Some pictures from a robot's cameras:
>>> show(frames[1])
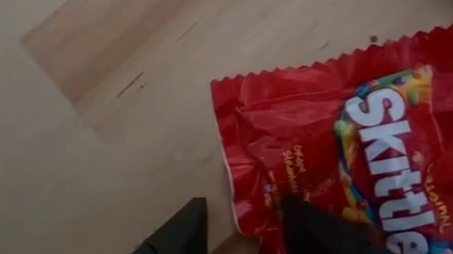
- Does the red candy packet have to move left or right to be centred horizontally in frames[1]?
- left
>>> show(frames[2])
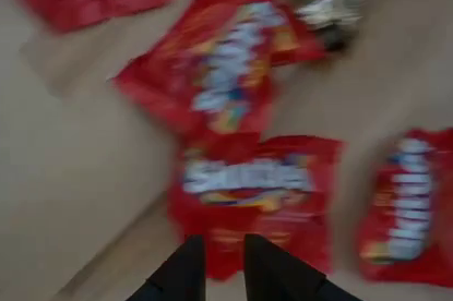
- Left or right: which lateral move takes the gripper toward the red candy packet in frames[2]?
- right
